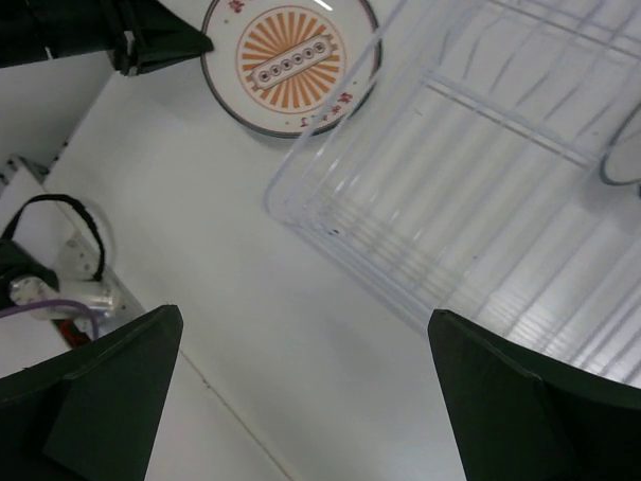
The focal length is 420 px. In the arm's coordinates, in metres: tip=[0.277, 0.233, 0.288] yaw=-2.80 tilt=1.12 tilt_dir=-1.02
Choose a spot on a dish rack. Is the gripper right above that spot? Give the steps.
Dish rack: at (458, 195)
Going straight down, the gripper lands at: (423, 339)
Error right in the image: about 0.045 m
Error up in the image: about 0.145 m
Image right, in the arm's axes = (cos(yaw), sin(yaw)) = (cos(-2.80), sin(-2.80)) = (-0.942, -0.335)
Image up, in the arm's axes = (-sin(yaw), cos(yaw)) = (0.335, -0.942)
Move = error right * image right + error up * image up = 0.045 * (-0.942, -0.335) + 0.145 * (0.335, -0.942) = (0.006, -0.152) m
Goal = tip + move = (0.277, 0.233) + (0.006, -0.152) = (0.283, 0.081) m
Distance to move = sqrt(0.006^2 + (-0.152)^2) = 0.152 m
Lined up (within 0.02 m)? 0.152 >= 0.02, so no
